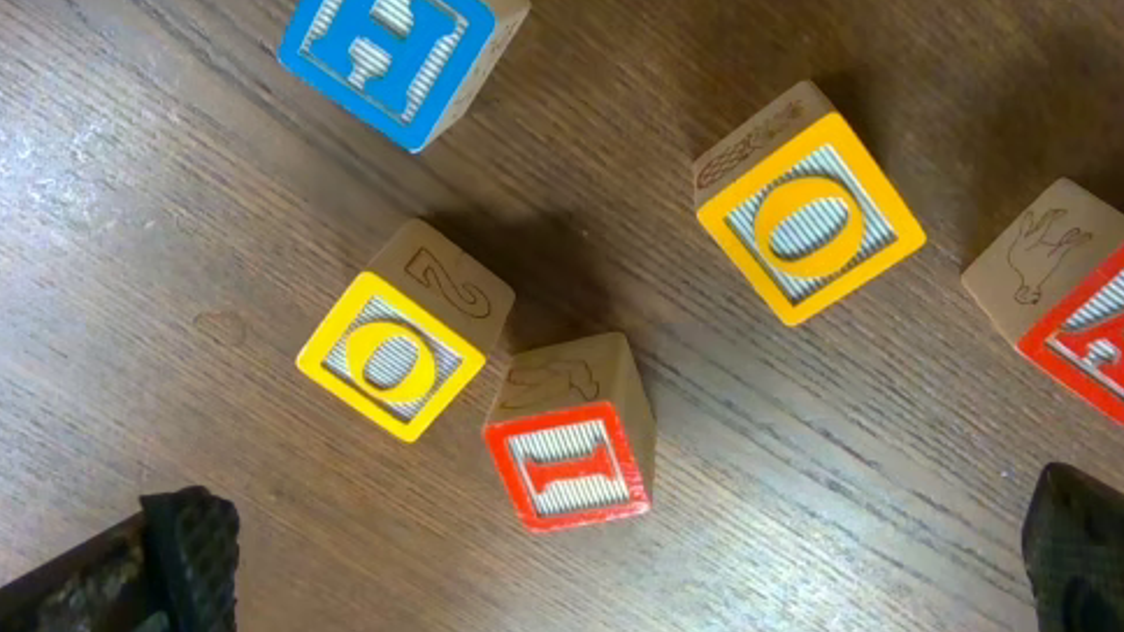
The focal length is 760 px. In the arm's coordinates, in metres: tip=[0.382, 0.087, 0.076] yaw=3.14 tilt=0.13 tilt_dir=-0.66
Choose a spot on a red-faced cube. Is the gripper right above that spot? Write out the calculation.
Red-faced cube: pixel (572, 428)
Spot straight below the gripper: (642, 272)
Gap right in the picture ≈ -0.012 m
Gap up in the picture ≈ -0.023 m
Picture right, in the arm's axes = (cos(yaw), sin(yaw)) = (cos(3.14), sin(3.14)) = (-1.000, 0.002)
Picture up, in the arm's axes = (-sin(yaw), cos(yaw)) = (-0.002, -1.000)
Move = gap right × picture right + gap up × picture up = -0.012 × (-1.000, 0.002) + (-0.023) × (-0.002, -1.000) = (0.012, 0.023) m
New position = tip + move = (0.382, 0.087) + (0.012, 0.023) = (0.394, 0.110) m
Length of the move = √(0.012² + 0.023²) = 0.026 m
Lined up (within 0.02 m)? 0.026 ≥ 0.02, so no
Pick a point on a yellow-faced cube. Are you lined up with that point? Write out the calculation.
Yellow-faced cube: pixel (804, 214)
Spot straight below the gripper: (642, 272)
Gap right in the picture ≈ 0.030 m
Gap up in the picture ≈ 0.025 m
Picture right, in the arm's axes = (cos(yaw), sin(yaw)) = (cos(3.14), sin(3.14)) = (-1.000, 0.002)
Picture up, in the arm's axes = (-sin(yaw), cos(yaw)) = (-0.002, -1.000)
Move = gap right × picture right + gap up × picture up = 0.030 × (-1.000, 0.002) + 0.025 × (-0.002, -1.000) = (-0.030, -0.025) m
New position = tip + move = (0.382, 0.087) + (-0.030, -0.025) = (0.352, 0.062) m
Length of the move = √((-0.030)² + (-0.025)²) = 0.039 m
Lined up (within 0.02 m)? 0.039 ≥ 0.02, so no
